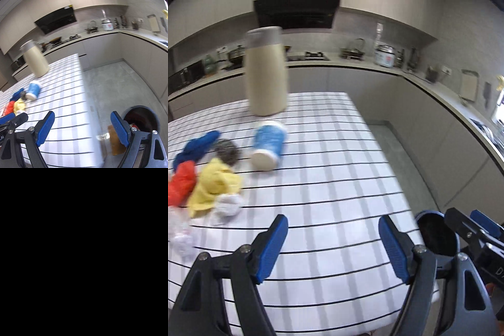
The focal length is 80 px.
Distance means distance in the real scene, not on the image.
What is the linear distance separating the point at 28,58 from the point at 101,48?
1565mm

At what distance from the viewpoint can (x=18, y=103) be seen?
294 mm

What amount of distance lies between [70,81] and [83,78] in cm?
5.6

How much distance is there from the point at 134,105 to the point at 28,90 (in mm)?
1256

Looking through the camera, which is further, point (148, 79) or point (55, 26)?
point (55, 26)

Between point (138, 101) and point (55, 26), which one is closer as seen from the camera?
point (138, 101)

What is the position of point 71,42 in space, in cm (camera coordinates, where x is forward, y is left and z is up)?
(149.9, 24.3, 86.1)

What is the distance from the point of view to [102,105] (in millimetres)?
1192

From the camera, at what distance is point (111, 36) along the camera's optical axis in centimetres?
146.4

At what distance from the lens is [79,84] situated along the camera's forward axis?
1.040 feet

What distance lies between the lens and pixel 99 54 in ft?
5.693

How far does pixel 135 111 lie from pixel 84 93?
32.5 cm

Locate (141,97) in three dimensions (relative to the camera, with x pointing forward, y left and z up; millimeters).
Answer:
(1049, -913, -201)

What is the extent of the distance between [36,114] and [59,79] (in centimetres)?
19.6

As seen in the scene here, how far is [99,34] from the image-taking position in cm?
145.6

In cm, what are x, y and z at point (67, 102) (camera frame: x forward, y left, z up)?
(26.7, 5.6, -6.2)

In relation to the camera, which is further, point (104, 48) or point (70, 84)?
point (104, 48)

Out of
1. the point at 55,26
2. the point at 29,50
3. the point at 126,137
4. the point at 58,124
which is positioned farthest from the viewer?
the point at 55,26

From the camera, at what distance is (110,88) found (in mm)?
1393

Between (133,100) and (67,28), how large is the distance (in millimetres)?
2128

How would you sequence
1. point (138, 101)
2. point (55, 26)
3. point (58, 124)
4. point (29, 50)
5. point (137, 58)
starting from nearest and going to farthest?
1. point (58, 124)
2. point (29, 50)
3. point (138, 101)
4. point (137, 58)
5. point (55, 26)

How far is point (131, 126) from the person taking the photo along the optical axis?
42.8cm

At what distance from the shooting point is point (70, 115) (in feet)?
0.749
